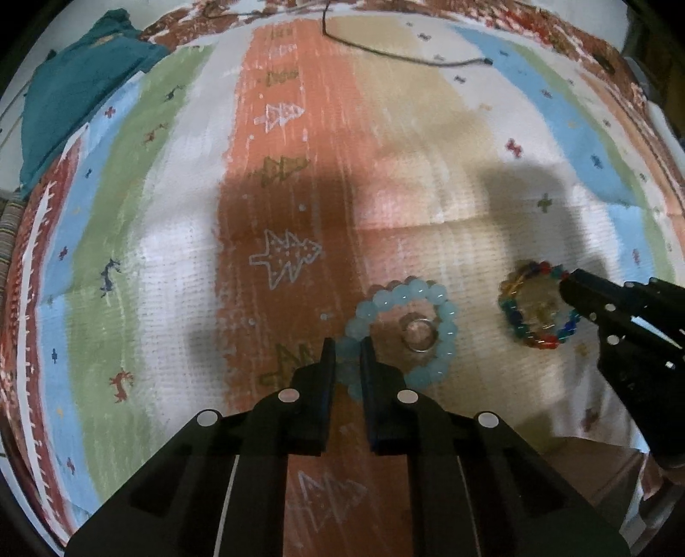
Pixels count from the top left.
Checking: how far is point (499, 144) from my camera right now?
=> 169 millimetres
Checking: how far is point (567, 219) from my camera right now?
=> 149 millimetres
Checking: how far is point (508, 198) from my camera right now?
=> 155 millimetres
